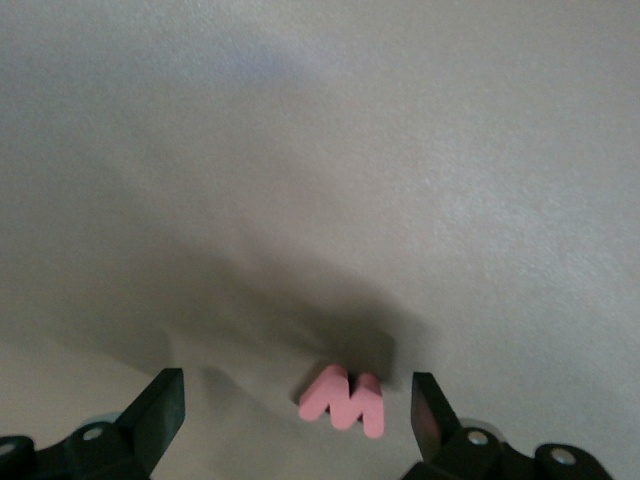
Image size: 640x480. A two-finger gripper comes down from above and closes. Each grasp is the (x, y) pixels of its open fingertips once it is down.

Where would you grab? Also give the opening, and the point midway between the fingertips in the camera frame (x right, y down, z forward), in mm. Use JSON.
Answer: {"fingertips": [[332, 439], [361, 346]], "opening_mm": 45, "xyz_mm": [9, 61, 157]}

